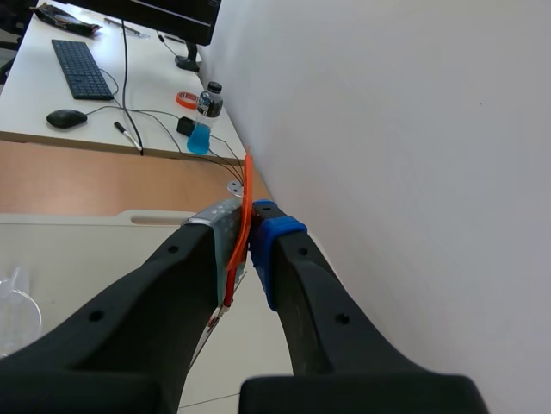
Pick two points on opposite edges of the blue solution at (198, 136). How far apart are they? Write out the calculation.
Real span ≈ 9.1 cm
Endpoints: (197, 153), (199, 123)
Span in pixels = sqrt((199 - 197)^2 + (153 - 123)^2) = 30 px
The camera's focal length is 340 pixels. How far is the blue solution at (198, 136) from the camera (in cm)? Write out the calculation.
Distance = focal length * real span / span in pixels = 340 * 9.1 / 30 = 103.1 cm
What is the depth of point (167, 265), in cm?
8.0
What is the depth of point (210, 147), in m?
1.075
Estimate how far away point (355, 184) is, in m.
0.744
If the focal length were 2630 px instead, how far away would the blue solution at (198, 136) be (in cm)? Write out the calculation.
Distance = focal length * real span / span in pixels = 2630 * 9.1 / 30 = 797.8 cm
